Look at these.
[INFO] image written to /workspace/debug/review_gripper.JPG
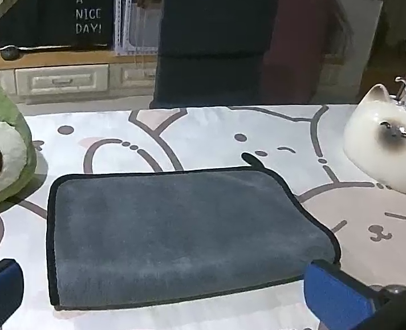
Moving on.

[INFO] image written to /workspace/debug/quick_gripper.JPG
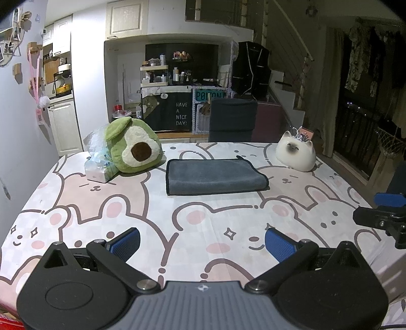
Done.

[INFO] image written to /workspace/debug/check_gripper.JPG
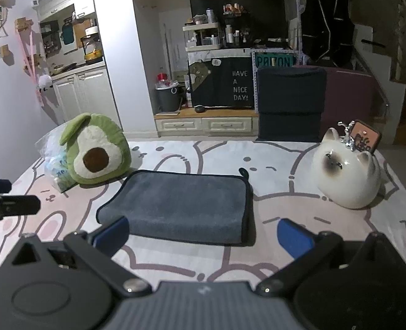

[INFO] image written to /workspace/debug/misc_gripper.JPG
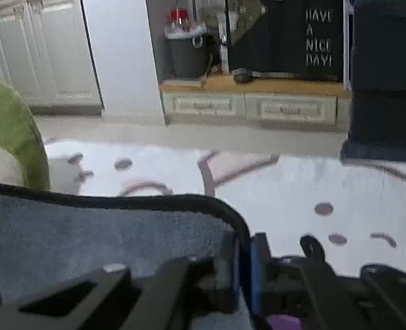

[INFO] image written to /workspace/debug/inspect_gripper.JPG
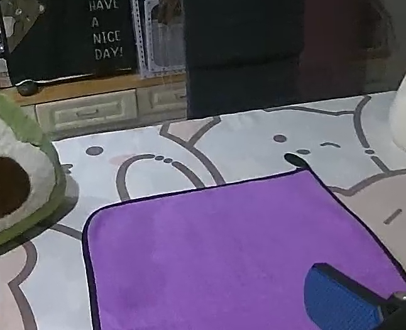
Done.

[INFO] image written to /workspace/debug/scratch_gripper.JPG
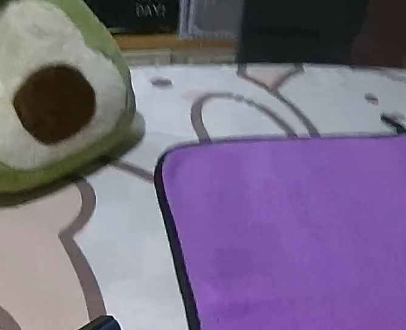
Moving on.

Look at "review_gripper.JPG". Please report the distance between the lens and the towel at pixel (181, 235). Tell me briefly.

Estimated at 448 millimetres.

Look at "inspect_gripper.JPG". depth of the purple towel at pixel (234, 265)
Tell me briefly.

445 millimetres from the camera.

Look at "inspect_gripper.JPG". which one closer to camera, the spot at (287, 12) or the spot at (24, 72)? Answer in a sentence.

It looks like the spot at (287, 12) is nearer.

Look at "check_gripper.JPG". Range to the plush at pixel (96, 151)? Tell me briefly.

Somewhere near 534 millimetres.

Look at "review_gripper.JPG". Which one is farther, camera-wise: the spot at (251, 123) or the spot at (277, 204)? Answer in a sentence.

The more distant is the spot at (251, 123).

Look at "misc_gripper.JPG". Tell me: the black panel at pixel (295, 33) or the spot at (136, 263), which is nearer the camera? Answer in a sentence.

The spot at (136, 263) is closer to the camera.

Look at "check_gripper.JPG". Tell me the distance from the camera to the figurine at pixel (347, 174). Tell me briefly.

About 373 millimetres.

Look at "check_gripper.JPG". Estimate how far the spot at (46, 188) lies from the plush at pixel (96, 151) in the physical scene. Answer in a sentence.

The distance is about 231 millimetres.

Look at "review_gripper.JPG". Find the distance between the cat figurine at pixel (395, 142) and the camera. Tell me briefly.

Depth: 563 millimetres.

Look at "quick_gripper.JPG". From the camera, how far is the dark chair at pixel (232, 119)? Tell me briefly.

About 1385 millimetres from the camera.

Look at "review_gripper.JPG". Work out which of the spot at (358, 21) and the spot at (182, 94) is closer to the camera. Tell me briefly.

the spot at (182, 94)

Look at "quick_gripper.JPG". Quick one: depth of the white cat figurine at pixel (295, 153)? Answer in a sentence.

The depth is 644 millimetres.

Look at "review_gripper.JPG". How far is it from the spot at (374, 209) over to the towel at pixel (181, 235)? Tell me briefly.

Somewhere around 275 millimetres.

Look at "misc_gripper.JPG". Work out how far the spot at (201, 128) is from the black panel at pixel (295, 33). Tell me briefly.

Around 747 millimetres, point to point.

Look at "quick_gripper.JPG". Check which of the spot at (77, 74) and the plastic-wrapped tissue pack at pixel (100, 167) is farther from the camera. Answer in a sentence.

That would be the spot at (77, 74).

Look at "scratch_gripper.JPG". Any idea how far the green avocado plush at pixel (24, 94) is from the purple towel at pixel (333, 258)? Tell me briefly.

About 259 millimetres, straight-line.

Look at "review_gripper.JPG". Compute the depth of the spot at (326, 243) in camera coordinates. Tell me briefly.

436 millimetres or so.

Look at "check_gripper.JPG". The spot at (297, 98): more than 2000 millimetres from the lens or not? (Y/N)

N

